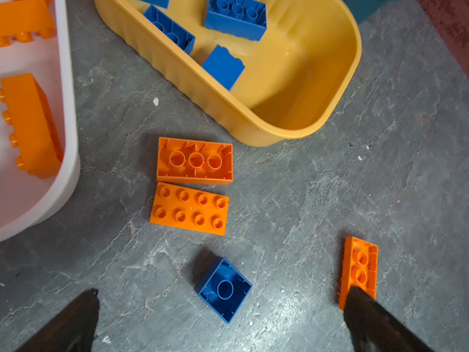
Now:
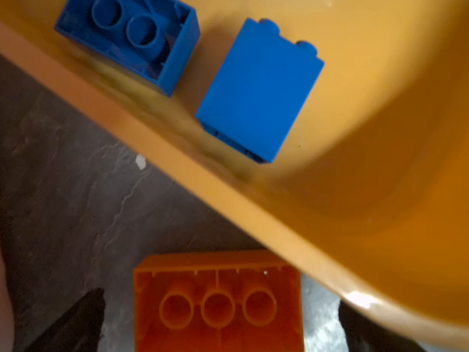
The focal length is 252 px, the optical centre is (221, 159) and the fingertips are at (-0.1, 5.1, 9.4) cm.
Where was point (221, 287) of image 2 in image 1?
[198, 151]
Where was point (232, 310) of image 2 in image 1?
[202, 161]
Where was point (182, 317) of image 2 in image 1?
[179, 162]
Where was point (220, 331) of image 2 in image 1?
[196, 170]
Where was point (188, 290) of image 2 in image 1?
[183, 151]
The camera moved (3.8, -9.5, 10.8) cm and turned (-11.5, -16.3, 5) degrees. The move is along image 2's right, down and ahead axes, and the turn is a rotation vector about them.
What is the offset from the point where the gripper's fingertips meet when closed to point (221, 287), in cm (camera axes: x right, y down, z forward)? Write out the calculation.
Same point in image 1: (198, 151)
Lens distortion: small
With the camera's turn undone = (198, 151) rotated by (11.5, 16.3, -5) degrees = (268, 97)
Parallax in y = 97 - 287 = -190 px
Pixels from centre = 97 - 159 = -62 px
Depth = (focal length × move down - pixels from centre × move ahead) / parallax = (252 × (-9.5) - (-62) × 10.8) / (-190) = (-2394 - (-669.6)) / (-190) = -1724.4 / (-190) = 9.1 cm
Right of the camera ≈ 0.0 cm
Down from the camera ≈ 4.3 cm
From the fingertips = (right, down, depth) - fingertips = (0.0, 4.3, 9.1) - (-0.1, 5.1, 9.4) = (0.1, -0.8, -0.3) cm
Between the fingers? yes
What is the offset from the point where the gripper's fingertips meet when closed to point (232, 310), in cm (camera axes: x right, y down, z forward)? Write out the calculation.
Same point in image 1: (202, 161)
Lens distortion: small
With the camera's turn undone = (202, 161) rotated by (11.5, 16.3, -5) degrees = (273, 108)
Parallax in y = 108 - 310 = -202 px
Pixels from centre = 108 - 159 = -51 px
Depth = (focal length × move down - pixels from centre × move ahead) / parallax = (252 × (-9.5) - (-51) × 10.8) / (-202) = (-2394 - (-550.8)) / (-202) = -1843.2 / (-202) = 9.1 cm
Right of the camera ≈ 0.4 cm
Down from the camera ≈ 5.1 cm
From the fingertips = (right, down, depth) - fingertips = (0.4, 5.1, 9.1) - (-0.1, 5.1, 9.4) = (0.5, 0.0, -0.3) cm
Between the fingers? yes
